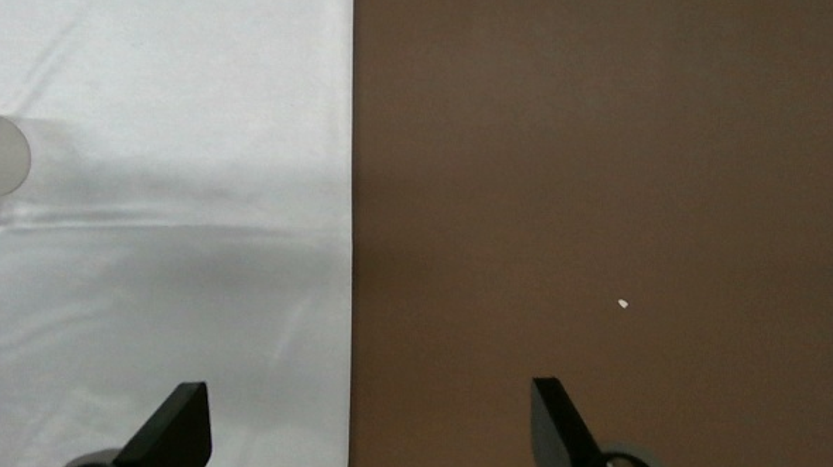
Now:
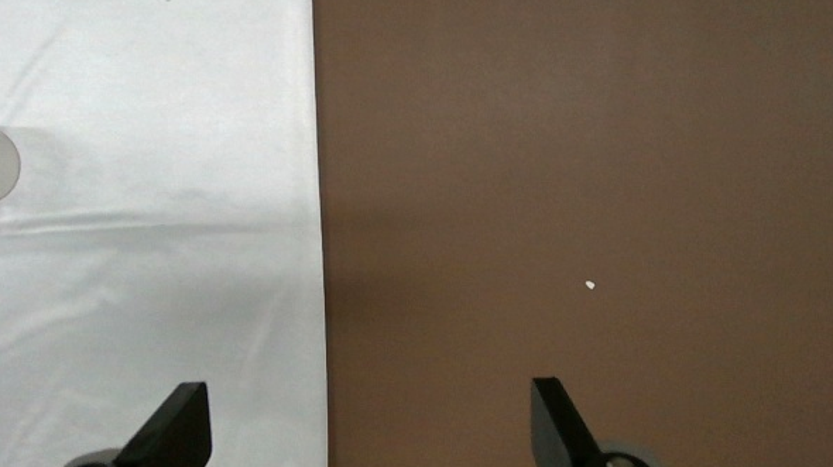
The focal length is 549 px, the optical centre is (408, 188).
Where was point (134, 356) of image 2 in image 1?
[151, 358]
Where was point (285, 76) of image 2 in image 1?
[321, 76]
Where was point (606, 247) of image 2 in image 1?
[642, 266]
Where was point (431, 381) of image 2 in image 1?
[456, 394]
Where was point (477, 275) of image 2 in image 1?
[510, 290]
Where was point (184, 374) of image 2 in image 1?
[202, 378]
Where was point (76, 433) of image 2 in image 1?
[88, 434]
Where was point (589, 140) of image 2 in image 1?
[632, 157]
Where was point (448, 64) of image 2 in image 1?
[492, 71]
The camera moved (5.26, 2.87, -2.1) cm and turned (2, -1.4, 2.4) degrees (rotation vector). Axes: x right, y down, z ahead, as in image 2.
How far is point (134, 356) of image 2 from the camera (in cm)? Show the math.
Same point in image 1: (151, 358)
Lens distortion: small
Without the rotation = (151, 358) rotated by (-2, 1.4, -2.4) degrees = (172, 388)
Shift in x = 172 − 134 = 38 px
Pixels from centre = 172 − 408 = -236 px
Depth = (focal length × move right − pixels from centre × move ahead) / shift = (549 × 5.26 − (-236) × (-2.1)) / 38 = (2887.74 − 495.6) / 38 = 2392.14 / 38 = 63.0 cm
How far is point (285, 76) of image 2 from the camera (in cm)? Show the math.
Same point in image 1: (321, 76)
Lens distortion: small
Without the rotation = (321, 76) rotated by (-2, 1.4, -2.4) degrees = (331, 100)
Shift in x = 331 − 285 = 46 px
Pixels from centre = 331 − 408 = -77 px
Depth = (focal length × move right − pixels from centre × move ahead) / shift = (549 × 5.26 − (-77) × (-2.1)) / 46 = (2887.74 − 161.7) / 46 = 2726.04 / 46 = 59.3 cm
